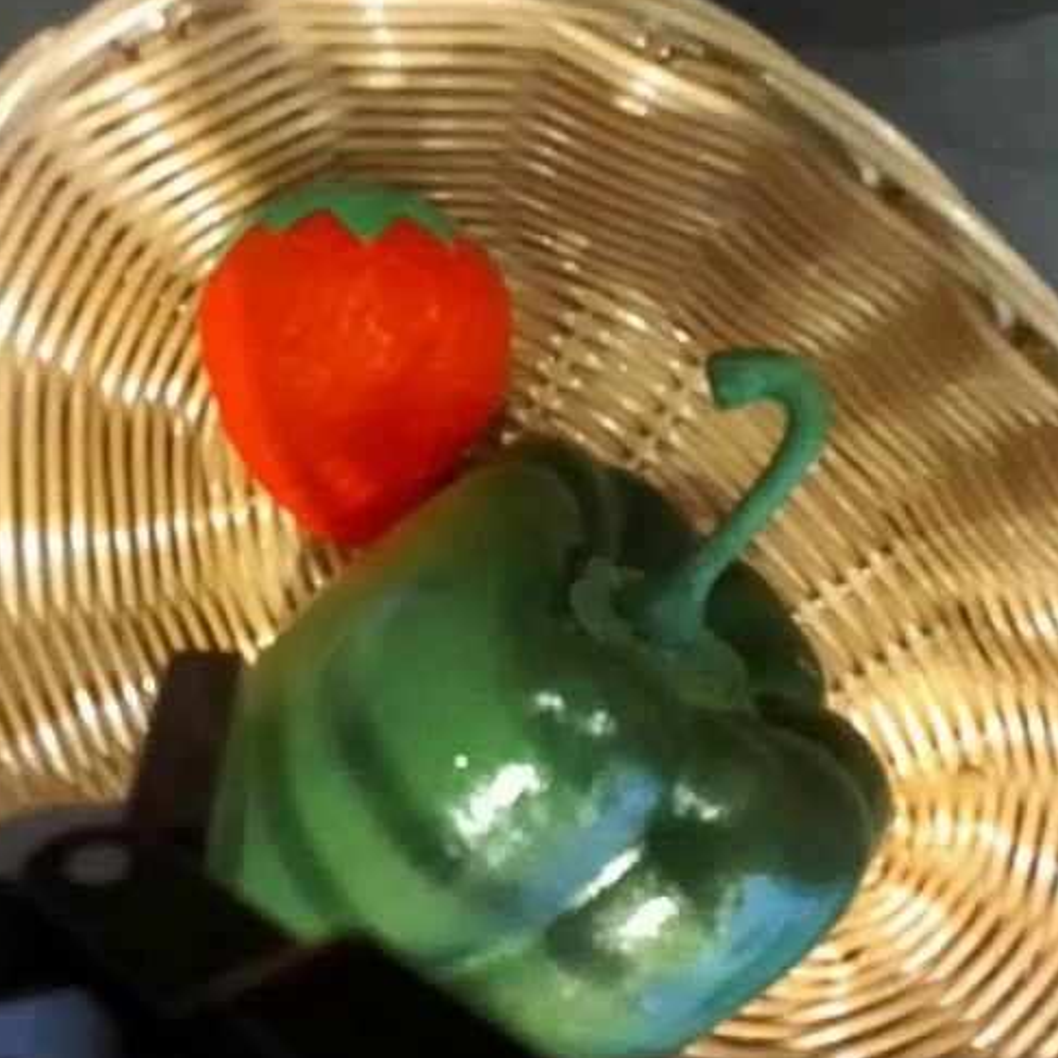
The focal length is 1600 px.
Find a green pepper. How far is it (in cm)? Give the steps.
Pixel: (551, 791)
Edges: (421, 509), (793, 964)
Span in the image = sqrt((793 - 421)^2 + (964 - 509)^2) = 588 px
True span ≈ 7.0 cm
Distance = focal length * true span / span in the image = 1600 * 7.0 / 588 = 19.0 cm
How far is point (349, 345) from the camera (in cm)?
22.0
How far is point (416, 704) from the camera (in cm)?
18.4
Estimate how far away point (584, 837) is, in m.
0.179
